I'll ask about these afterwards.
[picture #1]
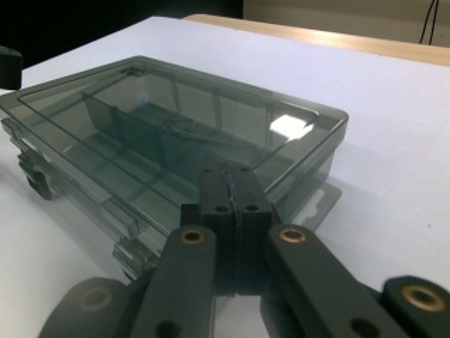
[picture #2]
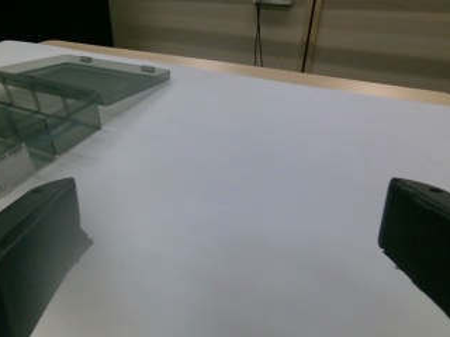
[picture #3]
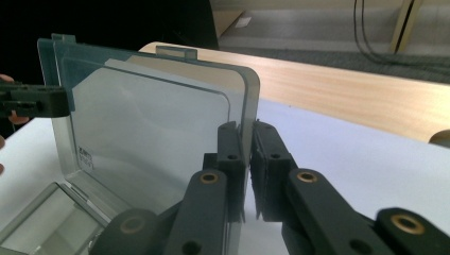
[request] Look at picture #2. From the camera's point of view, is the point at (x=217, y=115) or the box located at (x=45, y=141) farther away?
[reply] point at (x=217, y=115)
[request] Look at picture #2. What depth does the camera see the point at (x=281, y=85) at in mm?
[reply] 406
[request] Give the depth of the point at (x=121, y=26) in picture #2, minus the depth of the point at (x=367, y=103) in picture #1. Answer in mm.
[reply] 1391
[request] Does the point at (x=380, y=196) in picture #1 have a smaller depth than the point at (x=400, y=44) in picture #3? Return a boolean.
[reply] True
